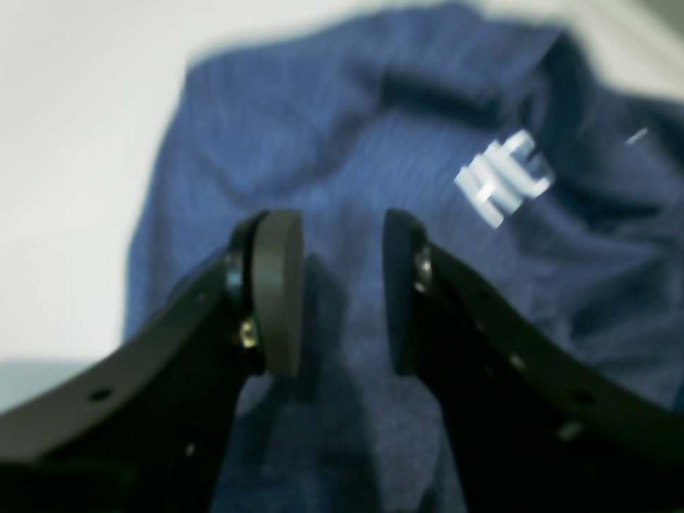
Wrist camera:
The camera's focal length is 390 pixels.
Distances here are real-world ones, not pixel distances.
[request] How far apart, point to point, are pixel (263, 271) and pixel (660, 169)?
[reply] 0.215 m
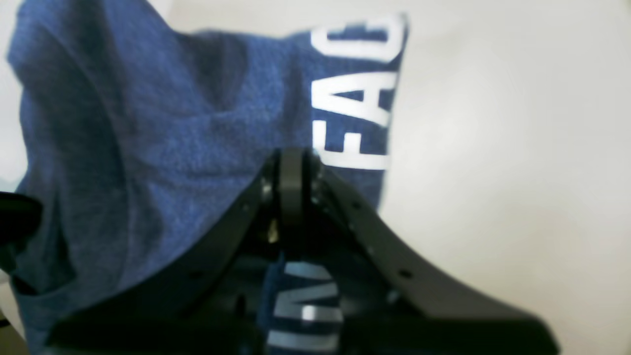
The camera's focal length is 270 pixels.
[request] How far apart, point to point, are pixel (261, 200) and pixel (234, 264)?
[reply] 0.024 m
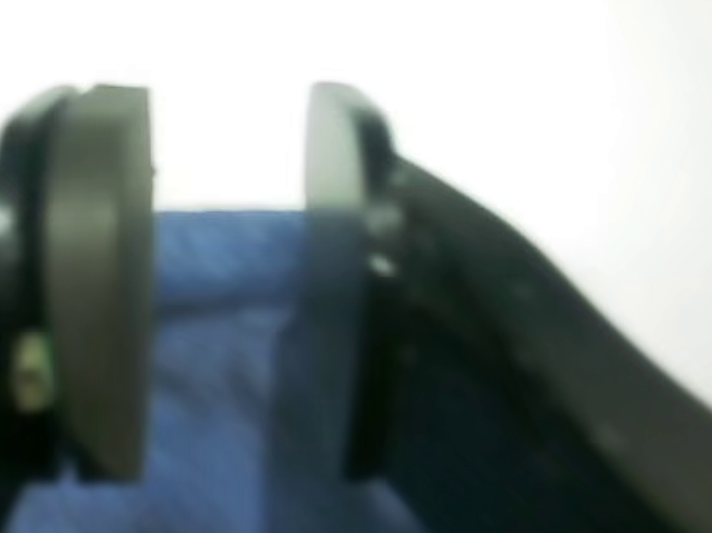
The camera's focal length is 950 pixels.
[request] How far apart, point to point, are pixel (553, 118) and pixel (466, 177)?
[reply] 0.023 m
